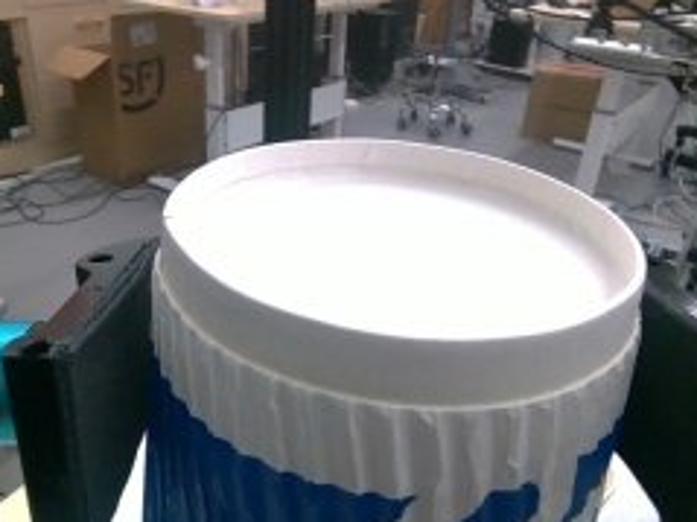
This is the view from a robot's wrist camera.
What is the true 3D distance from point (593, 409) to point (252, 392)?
Around 3.7 centimetres.
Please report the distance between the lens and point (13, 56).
Around 241.9 centimetres.
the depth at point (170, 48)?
Around 245.1 centimetres.
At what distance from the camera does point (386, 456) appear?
Around 6.2 centimetres.
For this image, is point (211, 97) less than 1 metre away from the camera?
No.
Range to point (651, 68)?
Around 142.7 centimetres.
